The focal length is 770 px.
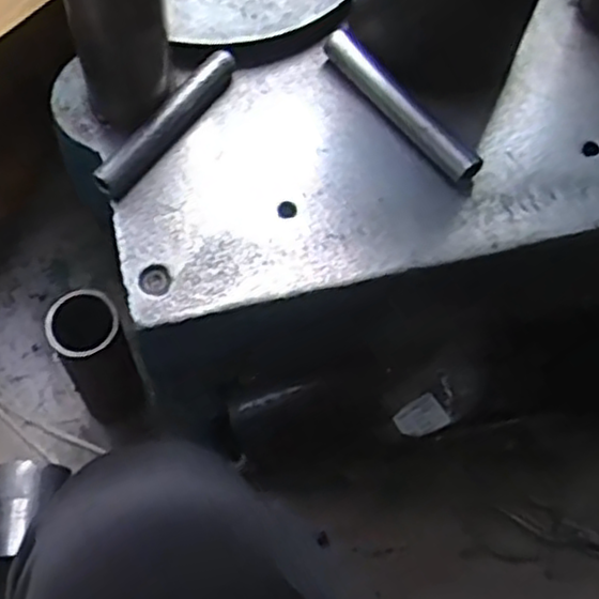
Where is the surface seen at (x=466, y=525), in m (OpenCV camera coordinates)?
(0.181, 0.245, 0.890)

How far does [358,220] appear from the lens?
1.710ft

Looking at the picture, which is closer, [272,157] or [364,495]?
[272,157]

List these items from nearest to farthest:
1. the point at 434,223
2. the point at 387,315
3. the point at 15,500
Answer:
the point at 434,223
the point at 15,500
the point at 387,315

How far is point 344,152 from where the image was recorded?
0.55 metres

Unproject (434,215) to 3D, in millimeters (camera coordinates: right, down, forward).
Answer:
(91, -58, 526)

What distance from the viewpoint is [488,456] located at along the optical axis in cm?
91.4

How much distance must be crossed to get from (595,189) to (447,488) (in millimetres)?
456

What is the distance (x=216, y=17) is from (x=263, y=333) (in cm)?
39.1

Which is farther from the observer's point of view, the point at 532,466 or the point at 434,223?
the point at 532,466

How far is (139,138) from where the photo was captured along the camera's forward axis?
0.51 m

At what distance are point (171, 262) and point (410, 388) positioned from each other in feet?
1.44

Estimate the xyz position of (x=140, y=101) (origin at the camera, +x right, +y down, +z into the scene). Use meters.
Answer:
(-0.112, -0.140, 0.522)

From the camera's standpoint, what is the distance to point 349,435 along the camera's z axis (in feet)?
2.90

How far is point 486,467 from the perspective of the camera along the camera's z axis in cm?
91.0

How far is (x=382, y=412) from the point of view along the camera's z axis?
0.88 metres

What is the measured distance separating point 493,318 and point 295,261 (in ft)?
1.39

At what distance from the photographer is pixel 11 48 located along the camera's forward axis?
0.90 meters

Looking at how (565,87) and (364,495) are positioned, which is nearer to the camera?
(565,87)

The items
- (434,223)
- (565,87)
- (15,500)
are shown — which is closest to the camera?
(434,223)

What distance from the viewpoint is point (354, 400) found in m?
0.88

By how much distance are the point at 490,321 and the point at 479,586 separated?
281 mm

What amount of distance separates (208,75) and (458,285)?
1.340ft
